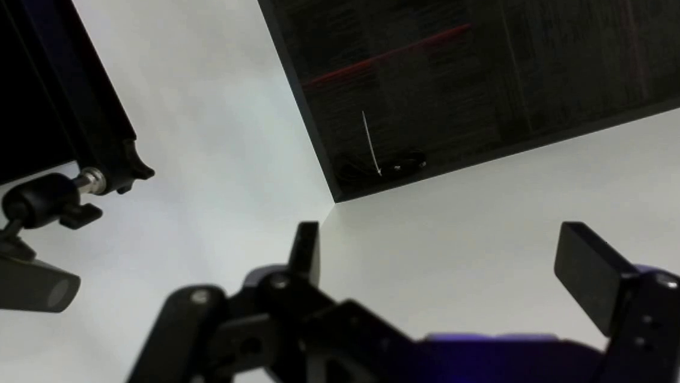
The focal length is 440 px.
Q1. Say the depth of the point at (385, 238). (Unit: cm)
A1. 103.5 centimeters

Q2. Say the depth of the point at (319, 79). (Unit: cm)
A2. 137.5 centimeters

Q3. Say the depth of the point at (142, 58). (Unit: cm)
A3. 69.7 centimeters

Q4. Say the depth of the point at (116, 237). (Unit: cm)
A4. 57.3 centimeters

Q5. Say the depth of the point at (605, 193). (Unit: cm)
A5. 89.3 centimeters

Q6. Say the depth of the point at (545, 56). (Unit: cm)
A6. 126.4 centimeters

